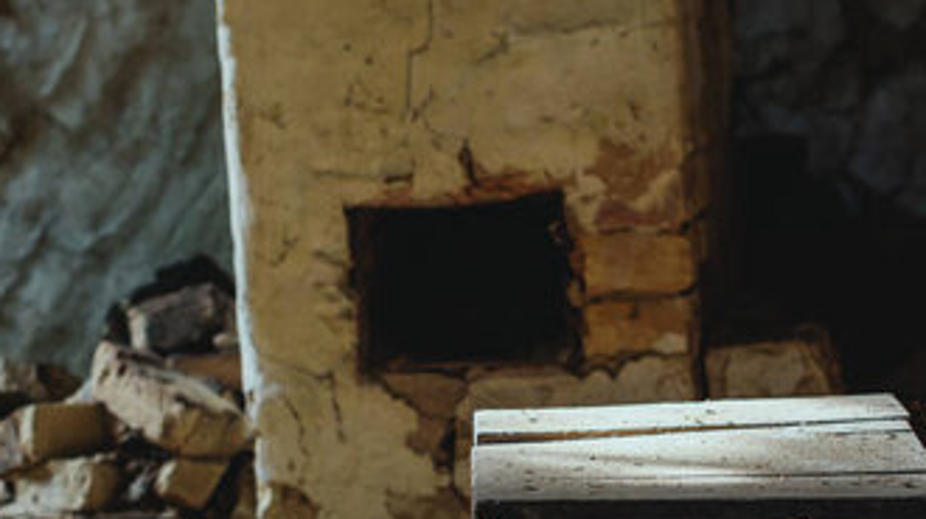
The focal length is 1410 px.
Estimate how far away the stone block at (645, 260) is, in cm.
354.8
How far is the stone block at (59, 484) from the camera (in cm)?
406.2
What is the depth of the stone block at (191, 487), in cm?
403.1
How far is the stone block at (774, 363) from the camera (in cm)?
355.3
